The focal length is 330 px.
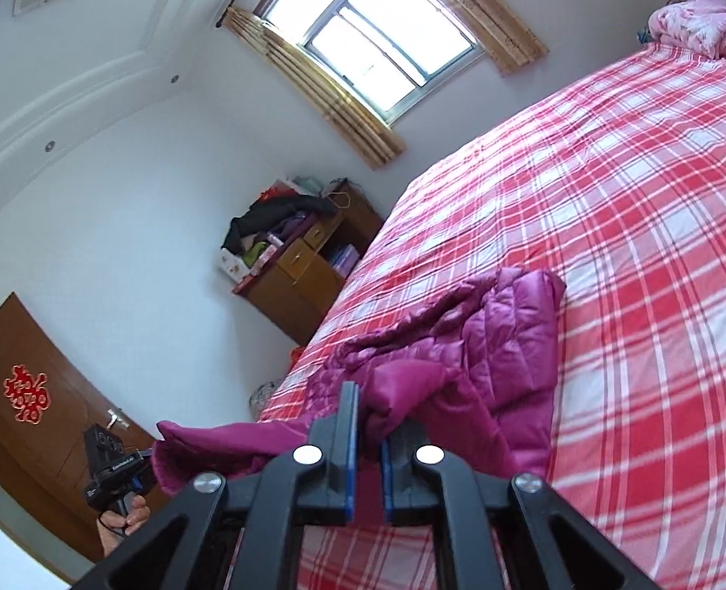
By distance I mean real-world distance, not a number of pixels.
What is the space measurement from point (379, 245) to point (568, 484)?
970mm

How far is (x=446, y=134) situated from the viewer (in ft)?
6.71

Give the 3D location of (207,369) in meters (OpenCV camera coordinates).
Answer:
(-1.063, 0.497, 2.006)

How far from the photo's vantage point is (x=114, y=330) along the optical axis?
1.66 metres

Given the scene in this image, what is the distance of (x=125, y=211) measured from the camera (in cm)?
188.7

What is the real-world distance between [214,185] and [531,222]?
256.6cm

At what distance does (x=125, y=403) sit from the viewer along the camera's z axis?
1568 mm

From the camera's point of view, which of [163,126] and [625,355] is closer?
[625,355]

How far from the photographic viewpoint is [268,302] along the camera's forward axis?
220.7 cm

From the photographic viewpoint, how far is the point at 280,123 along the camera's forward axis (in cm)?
245.5

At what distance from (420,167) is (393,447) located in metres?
2.46

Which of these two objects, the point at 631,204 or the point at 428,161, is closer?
the point at 631,204

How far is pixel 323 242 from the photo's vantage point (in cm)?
220.1

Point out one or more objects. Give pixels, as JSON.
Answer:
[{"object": "brown door", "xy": [29, 409]}]

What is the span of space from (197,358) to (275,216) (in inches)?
43.64

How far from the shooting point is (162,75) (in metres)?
2.00

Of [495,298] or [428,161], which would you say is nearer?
[495,298]

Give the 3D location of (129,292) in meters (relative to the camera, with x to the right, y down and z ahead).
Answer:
(-1.574, -0.035, 1.796)
